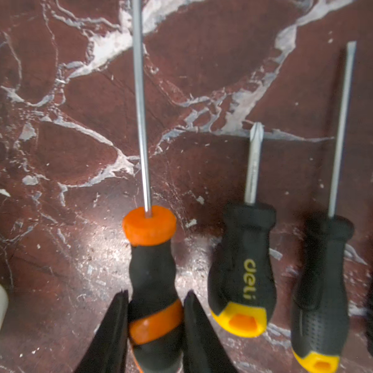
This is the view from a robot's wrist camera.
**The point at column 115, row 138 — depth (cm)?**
12.8 centimetres

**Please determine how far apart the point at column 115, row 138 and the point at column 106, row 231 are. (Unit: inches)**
2.3 inches

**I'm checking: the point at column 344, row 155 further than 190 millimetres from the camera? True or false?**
false

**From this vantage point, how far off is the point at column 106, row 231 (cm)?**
13.9 centimetres

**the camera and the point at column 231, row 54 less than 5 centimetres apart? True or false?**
false

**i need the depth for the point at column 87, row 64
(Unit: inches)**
4.8 inches

